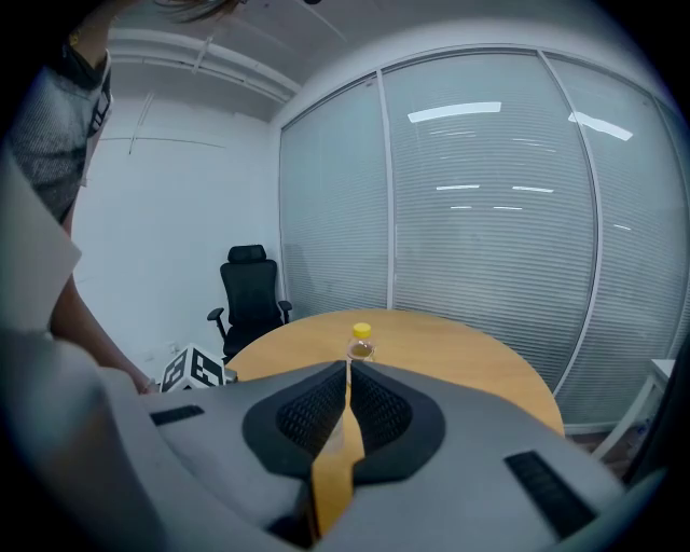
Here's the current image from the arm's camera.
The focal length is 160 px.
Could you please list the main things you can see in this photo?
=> I can see a gripper, a round wooden table, a bottle with a yellow cap, a black office chair, a black-and-white patterned cube, glass partitions with blinds, and part of a person.
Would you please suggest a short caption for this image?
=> Gripper facing a bottle on a round table
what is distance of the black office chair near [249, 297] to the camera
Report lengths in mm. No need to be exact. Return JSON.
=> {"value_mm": 1352}
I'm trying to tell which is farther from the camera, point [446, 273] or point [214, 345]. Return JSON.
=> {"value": "point [214, 345]"}
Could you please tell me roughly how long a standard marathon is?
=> About 42.2 kilometres
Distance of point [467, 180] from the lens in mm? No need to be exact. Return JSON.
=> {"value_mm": 595}
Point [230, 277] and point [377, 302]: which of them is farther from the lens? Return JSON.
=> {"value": "point [230, 277]"}
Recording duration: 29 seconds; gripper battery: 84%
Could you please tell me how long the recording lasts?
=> 29 seconds
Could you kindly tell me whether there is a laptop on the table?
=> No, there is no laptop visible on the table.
